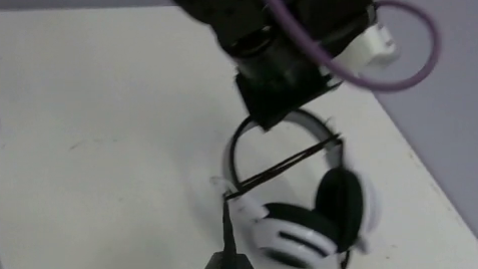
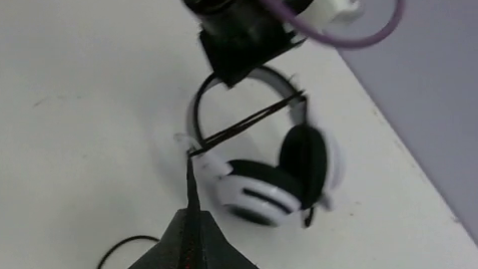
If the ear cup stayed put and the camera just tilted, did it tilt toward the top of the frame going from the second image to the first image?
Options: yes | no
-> yes
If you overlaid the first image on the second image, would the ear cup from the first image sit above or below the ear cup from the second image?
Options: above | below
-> below
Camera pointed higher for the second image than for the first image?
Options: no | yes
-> no
